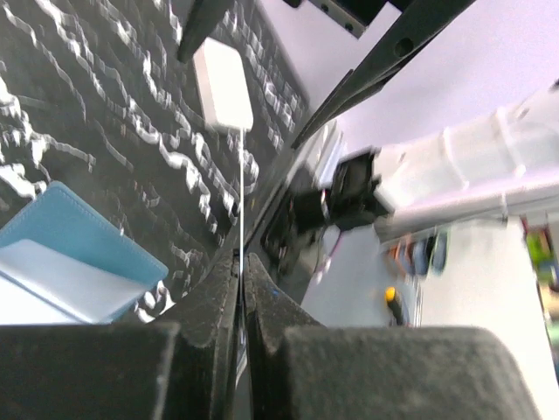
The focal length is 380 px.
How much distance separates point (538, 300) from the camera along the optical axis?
2.492 meters

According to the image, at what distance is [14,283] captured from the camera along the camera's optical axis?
9.11 inches

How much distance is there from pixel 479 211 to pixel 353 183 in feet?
1.298

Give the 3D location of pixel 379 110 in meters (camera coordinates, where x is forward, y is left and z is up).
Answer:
(0.738, -0.188, 0.188)

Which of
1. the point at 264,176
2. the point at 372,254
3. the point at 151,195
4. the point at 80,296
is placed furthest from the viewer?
the point at 372,254

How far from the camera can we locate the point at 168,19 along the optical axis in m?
0.438

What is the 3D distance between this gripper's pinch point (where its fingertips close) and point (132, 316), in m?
0.213

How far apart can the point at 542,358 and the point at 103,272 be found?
8.881ft

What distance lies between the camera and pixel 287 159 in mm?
604

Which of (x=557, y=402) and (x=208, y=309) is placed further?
(x=557, y=402)

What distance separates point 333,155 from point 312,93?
0.128m

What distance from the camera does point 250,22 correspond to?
600 millimetres

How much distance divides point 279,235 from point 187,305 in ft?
1.428

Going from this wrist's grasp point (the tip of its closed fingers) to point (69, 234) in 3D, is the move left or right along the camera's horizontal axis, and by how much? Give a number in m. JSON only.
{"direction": "left", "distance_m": 0.122}

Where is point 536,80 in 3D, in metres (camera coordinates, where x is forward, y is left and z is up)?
(0.625, -0.401, 0.202)

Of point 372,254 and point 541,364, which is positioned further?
point 541,364

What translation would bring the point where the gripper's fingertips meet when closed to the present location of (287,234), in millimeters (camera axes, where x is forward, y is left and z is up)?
(390, -26, -16)

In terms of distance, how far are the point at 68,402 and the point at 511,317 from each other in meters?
2.836

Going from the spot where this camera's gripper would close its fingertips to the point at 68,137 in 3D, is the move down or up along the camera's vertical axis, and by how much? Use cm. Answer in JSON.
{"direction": "up", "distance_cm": 7.9}

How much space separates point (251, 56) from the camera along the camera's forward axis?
0.583 meters

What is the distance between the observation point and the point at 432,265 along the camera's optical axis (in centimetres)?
82.2

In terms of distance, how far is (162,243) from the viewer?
1.176 feet

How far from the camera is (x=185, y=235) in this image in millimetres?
386

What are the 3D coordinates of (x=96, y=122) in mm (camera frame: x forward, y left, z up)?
(326, 164, 78)

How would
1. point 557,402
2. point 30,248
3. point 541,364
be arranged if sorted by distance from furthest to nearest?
point 541,364, point 557,402, point 30,248

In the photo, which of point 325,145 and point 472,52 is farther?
point 325,145

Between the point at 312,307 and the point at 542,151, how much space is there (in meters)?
0.338
